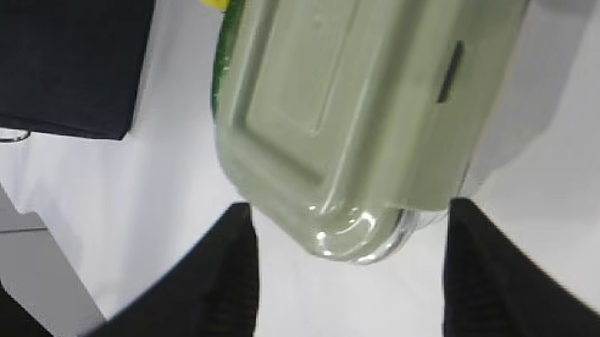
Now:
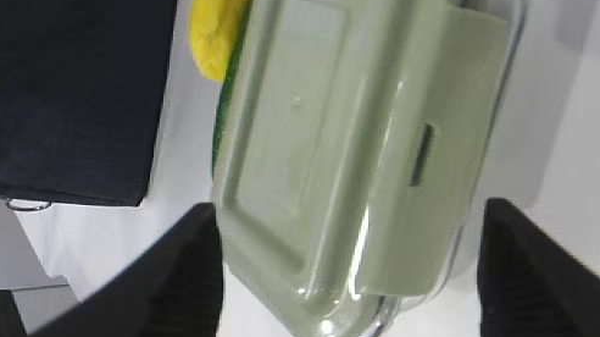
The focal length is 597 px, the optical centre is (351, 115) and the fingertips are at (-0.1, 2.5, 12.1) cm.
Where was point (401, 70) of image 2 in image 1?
out of view
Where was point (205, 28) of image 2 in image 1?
out of view
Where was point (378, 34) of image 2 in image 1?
out of view
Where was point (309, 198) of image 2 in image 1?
[328, 116]
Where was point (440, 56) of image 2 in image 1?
out of view
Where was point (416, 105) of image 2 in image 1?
[448, 22]
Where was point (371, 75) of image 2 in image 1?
out of view
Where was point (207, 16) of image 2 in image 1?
out of view
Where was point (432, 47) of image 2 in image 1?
out of view
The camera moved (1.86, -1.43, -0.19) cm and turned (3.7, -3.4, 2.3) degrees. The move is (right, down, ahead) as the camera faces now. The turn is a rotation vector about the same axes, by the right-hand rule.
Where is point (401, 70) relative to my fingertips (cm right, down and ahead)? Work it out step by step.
In image 1: out of view, so can't triangulate
Estimated depth: about 17.6 cm
Right of the camera = (x - centre x) * depth / focal length = (401 - 351) * 17.6 / 597 = 1.5 cm
Down from the camera = (y - centre y) * depth / focal length = (70 - 115) * 17.6 / 597 = -1.3 cm
From the fingertips = (right, down, depth) - fingertips = (1.5, -1.3, 17.6) - (-0.1, 2.5, 12.1) = (1.6, -3.8, 5.5) cm
Would the fingertips close on that exact spot? no
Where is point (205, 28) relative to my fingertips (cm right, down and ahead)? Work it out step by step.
In image 1: out of view, so can't triangulate
Estimated depth: about 30.3 cm
Right of the camera = (x - centre x) * depth / focal length = (205 - 351) * 30.3 / 597 = -7.4 cm
Down from the camera = (y - centre y) * depth / focal length = (28 - 115) * 30.3 / 597 = -4.4 cm
From the fingertips = (right, down, depth) - fingertips = (-7.4, -4.4, 30.3) - (-0.1, 2.5, 12.1) = (-7.3, -6.9, 18.2) cm
Would the fingertips close on that exact spot? no
